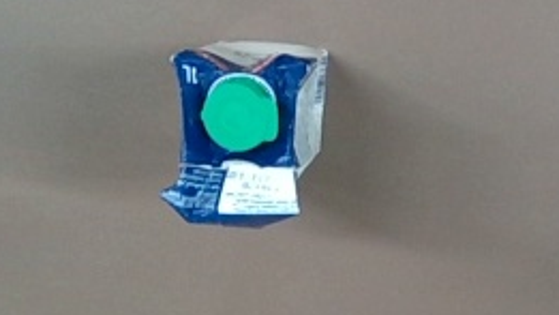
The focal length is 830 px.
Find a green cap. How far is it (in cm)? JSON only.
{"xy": [238, 110], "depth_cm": 35.9}
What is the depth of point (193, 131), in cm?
36.6
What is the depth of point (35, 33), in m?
0.55
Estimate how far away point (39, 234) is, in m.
0.57
